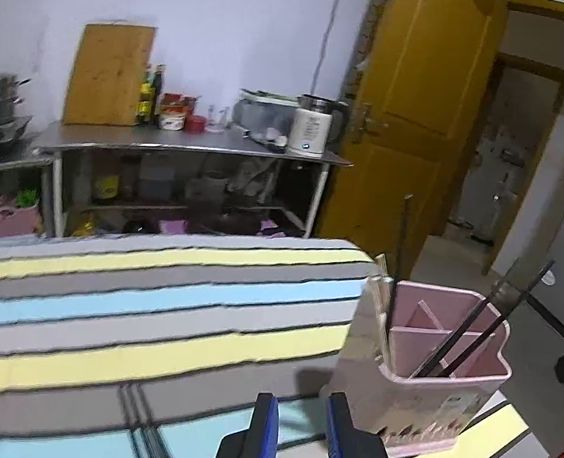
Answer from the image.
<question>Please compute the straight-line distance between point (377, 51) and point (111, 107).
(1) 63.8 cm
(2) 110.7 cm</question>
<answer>(2)</answer>
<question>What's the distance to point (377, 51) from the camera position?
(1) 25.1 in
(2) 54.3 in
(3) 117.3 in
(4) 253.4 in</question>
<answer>(2)</answer>
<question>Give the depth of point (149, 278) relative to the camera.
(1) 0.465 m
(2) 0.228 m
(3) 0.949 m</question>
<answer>(1)</answer>
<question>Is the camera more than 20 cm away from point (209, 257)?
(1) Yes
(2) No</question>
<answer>(1)</answer>
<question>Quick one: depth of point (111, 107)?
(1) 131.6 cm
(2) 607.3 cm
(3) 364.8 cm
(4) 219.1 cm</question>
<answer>(1)</answer>
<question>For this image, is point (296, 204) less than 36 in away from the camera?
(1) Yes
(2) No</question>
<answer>(2)</answer>
